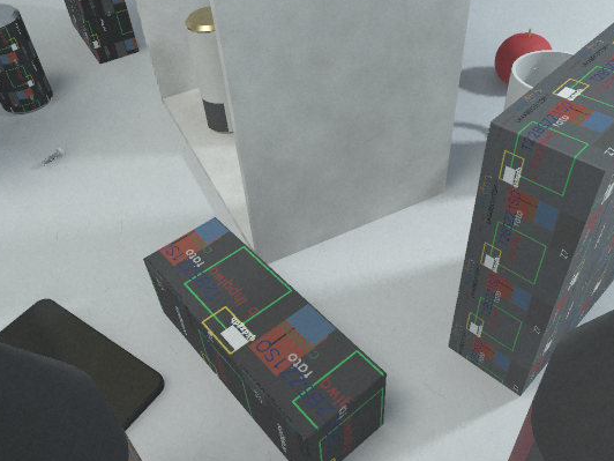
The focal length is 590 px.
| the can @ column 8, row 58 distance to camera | 71.1 cm |
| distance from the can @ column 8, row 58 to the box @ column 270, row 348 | 53.7 cm |
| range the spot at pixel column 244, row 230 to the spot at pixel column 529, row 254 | 29.3 cm |
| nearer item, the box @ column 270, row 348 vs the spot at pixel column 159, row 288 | the box @ column 270, row 348 |
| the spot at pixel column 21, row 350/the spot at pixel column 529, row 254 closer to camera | the spot at pixel column 21, row 350 |
